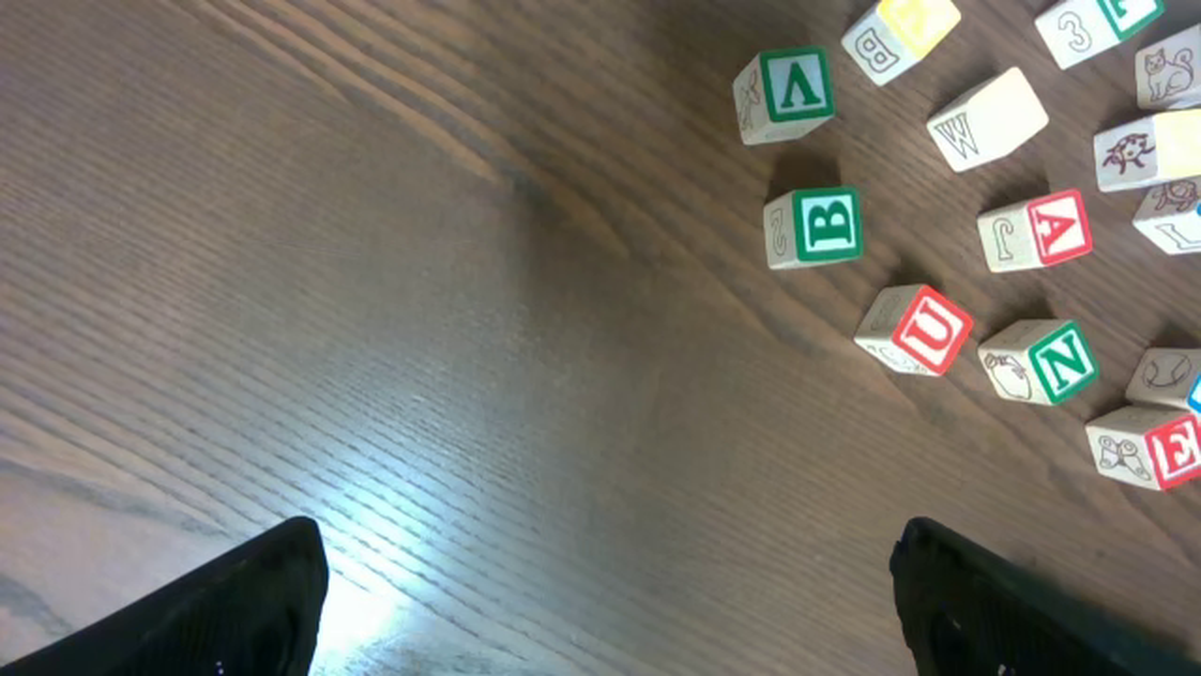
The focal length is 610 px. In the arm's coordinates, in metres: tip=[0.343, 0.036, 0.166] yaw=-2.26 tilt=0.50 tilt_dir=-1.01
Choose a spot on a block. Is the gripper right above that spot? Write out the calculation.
Block: at (914, 329)
Spot straight below the gripper: (534, 419)
Gap right in the picture ≈ 0.160 m
Gap up in the picture ≈ 0.042 m
Picture right, in the arm's axes = (cos(yaw), sin(yaw)) = (cos(-2.26), sin(-2.26)) = (-0.636, -0.772)
Picture up, in the arm's axes = (-sin(yaw), cos(yaw)) = (0.772, -0.636)
Move = gap right × picture right + gap up × picture up = 0.160 × (-0.636, -0.772) + 0.042 × (0.772, -0.636) = (-0.069, -0.150) m
Goal = tip + move = (0.343, 0.036) + (-0.069, -0.150) = (0.274, -0.114) m
Distance to move = √((-0.069)² + (-0.150)²) = 0.165 m
Lined up (within 0.02 m)? 0.165 ≥ 0.02, so no
